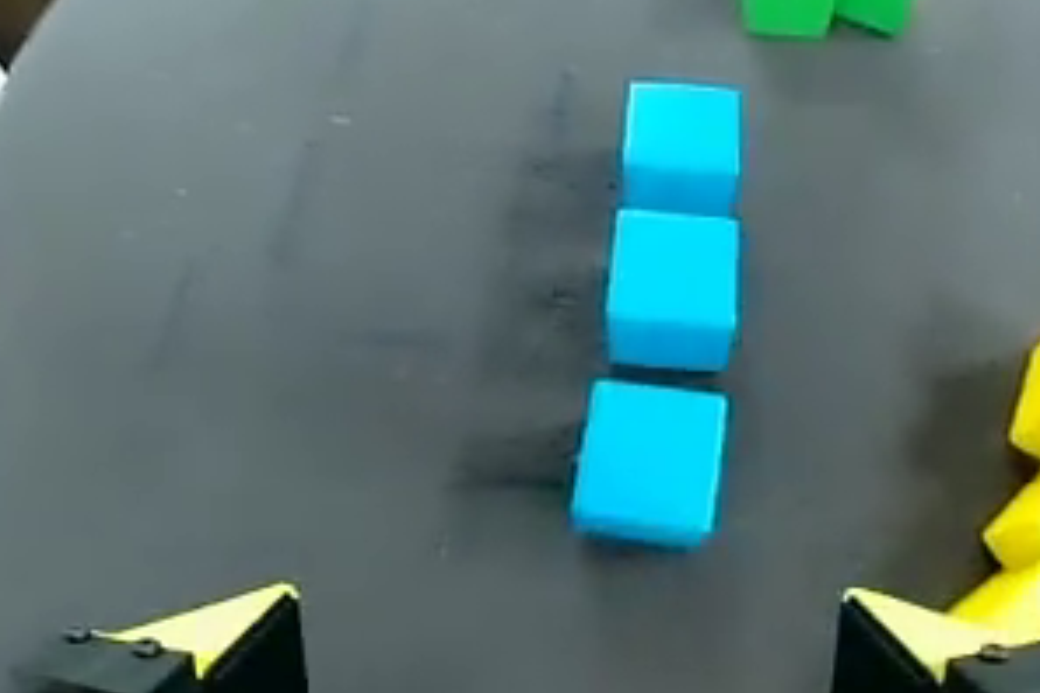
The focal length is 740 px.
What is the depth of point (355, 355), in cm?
20.6
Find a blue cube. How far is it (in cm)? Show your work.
Position in the image: (653, 453)
Edges: (639, 544), (661, 385)
Apparent size = √((661 - 639)² + (544 - 385)²) = 161 px
True size ≈ 3.5 cm
Distance from the camera = focal length · true size / apparent size = 740 · 3.5 / 161 = 16.1 cm
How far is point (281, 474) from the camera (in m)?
0.192
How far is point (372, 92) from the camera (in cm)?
24.8
